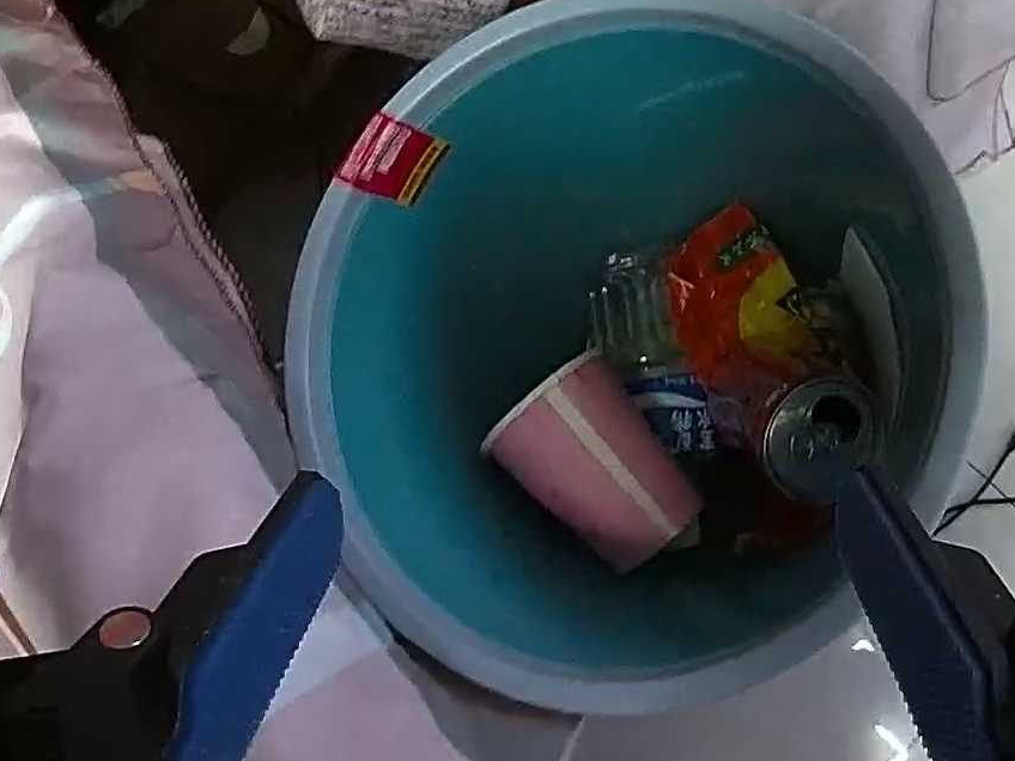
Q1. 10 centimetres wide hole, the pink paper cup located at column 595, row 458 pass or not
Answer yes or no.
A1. yes

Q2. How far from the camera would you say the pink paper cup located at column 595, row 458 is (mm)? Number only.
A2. 303

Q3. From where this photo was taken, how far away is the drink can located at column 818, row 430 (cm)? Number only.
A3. 28.4

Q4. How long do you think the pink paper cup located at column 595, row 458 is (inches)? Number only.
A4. 3.5

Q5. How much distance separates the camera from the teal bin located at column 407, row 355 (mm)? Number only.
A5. 307

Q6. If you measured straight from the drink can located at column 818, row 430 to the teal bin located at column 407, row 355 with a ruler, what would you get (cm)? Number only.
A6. 17.4

